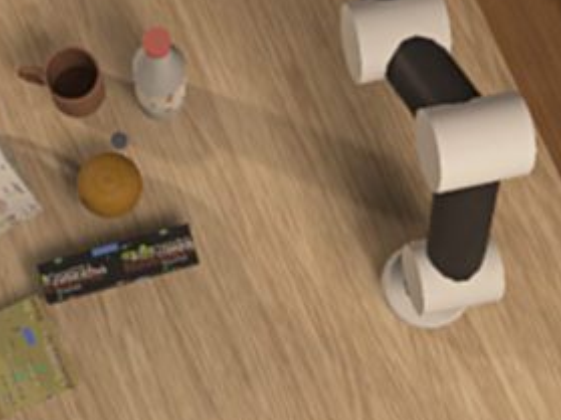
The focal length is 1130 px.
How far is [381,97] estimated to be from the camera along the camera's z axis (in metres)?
1.450

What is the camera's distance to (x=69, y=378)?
52.74 inches

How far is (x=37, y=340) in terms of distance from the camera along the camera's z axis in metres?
1.344

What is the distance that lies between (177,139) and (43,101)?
0.176 meters

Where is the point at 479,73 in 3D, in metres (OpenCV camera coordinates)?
(0.246, -0.169, 1.465)

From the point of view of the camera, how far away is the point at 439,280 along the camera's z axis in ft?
4.025

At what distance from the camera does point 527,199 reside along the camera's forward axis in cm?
144.4

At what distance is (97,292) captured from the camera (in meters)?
1.380

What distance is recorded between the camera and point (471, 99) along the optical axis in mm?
1086

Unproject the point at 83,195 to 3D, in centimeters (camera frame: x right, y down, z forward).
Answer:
(-23.5, -1.7, 134.1)

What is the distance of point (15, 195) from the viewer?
1247 mm

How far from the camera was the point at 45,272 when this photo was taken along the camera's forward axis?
1343 millimetres

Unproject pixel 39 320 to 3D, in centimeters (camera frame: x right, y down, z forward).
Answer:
(-29.2, 13.4, 134.8)
